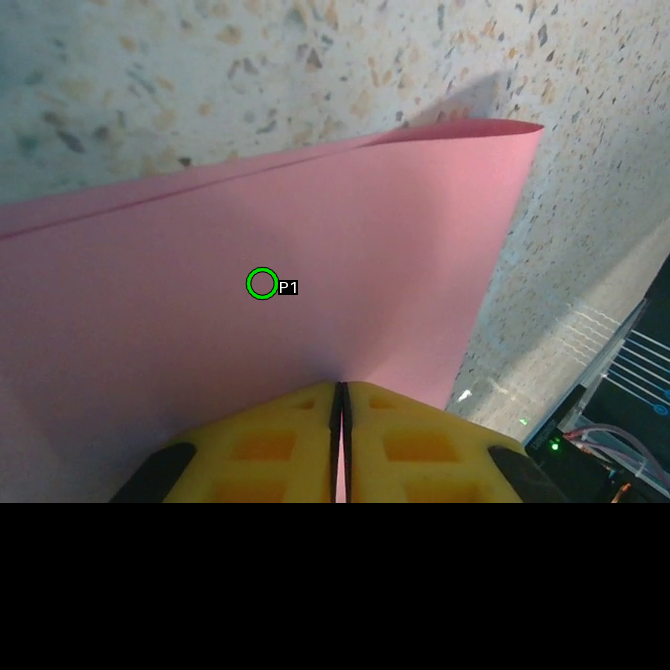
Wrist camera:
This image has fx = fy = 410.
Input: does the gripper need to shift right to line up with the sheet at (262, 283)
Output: No
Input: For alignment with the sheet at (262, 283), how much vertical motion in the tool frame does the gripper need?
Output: 4.0 cm up
